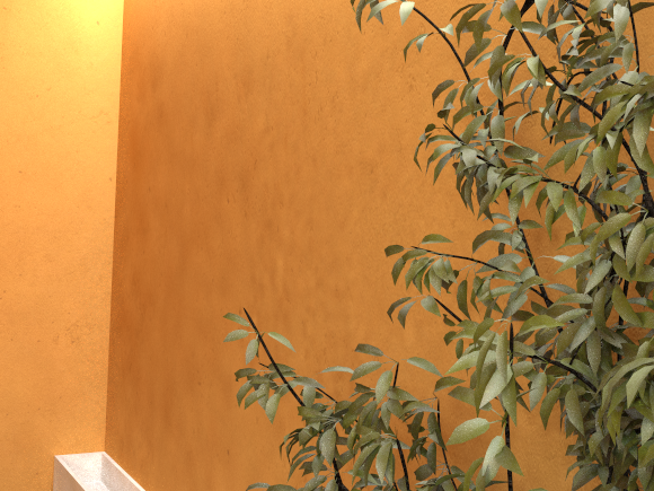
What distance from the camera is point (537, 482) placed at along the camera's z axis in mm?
2184

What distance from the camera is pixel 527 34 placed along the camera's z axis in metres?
2.25

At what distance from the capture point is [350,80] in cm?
291

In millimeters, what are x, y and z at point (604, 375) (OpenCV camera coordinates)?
(430, 201, 1556)

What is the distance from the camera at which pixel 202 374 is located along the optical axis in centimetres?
383

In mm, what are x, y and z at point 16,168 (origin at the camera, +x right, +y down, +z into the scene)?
(-1427, -352, 4562)

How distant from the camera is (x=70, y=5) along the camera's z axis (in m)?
4.61

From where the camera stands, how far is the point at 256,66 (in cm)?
345

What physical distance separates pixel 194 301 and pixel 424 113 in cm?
164

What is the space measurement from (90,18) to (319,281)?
2.27 metres

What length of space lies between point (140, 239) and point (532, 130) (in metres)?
2.61

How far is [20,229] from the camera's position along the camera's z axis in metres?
4.60

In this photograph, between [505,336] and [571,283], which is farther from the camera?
[571,283]

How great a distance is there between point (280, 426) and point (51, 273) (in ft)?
6.22

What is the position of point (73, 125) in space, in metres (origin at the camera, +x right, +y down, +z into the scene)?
(-1.19, -0.56, 4.67)

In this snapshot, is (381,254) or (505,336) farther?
(381,254)

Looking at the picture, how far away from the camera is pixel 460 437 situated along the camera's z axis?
1.52 meters

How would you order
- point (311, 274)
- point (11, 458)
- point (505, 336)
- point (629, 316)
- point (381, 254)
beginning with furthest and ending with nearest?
1. point (11, 458)
2. point (311, 274)
3. point (381, 254)
4. point (629, 316)
5. point (505, 336)

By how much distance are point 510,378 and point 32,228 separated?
3575 mm

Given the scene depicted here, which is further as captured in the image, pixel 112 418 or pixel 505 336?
pixel 112 418

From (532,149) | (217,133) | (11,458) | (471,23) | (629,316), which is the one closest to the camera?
(629,316)

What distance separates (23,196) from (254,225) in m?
1.63

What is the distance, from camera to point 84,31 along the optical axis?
4652 mm
